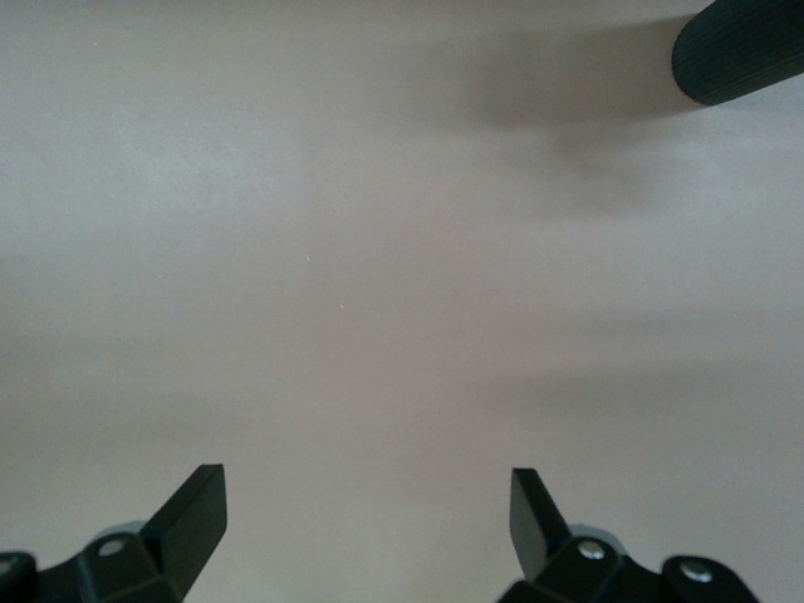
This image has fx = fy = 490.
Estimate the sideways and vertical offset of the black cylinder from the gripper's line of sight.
0.285 metres to the right, then 0.239 metres up.
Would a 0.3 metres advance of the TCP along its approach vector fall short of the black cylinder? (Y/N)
N.
